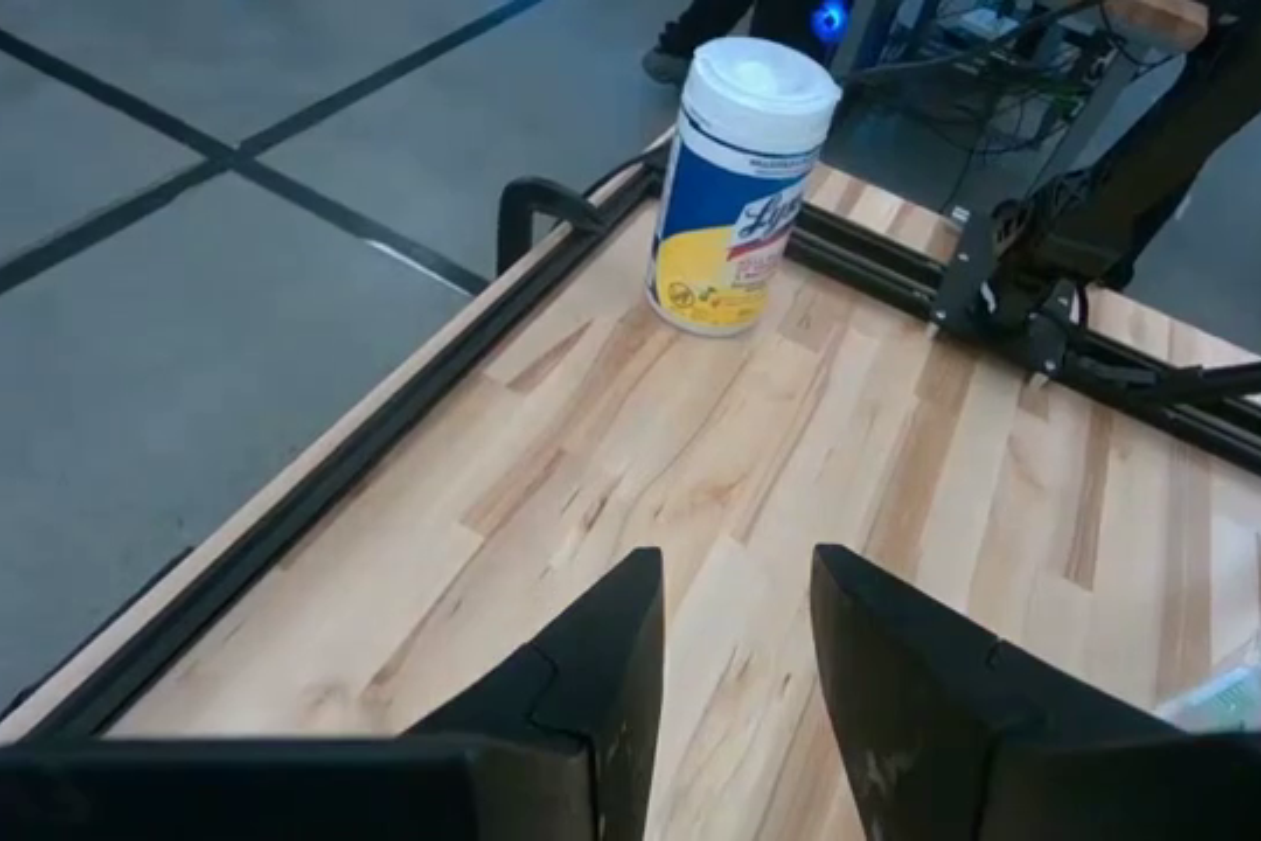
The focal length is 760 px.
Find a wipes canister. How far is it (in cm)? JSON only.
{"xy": [760, 94], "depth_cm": 50.9}
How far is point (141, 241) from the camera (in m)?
1.78
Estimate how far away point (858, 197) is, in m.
0.84
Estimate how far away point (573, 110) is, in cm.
246.5
